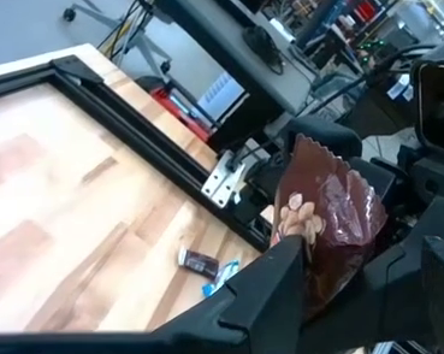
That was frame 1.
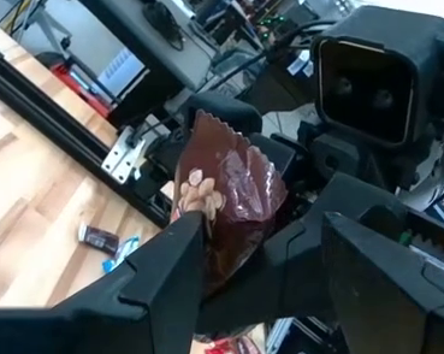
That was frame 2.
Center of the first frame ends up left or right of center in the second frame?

left

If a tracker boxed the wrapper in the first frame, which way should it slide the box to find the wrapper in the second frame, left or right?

left

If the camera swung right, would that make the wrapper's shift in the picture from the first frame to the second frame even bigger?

yes

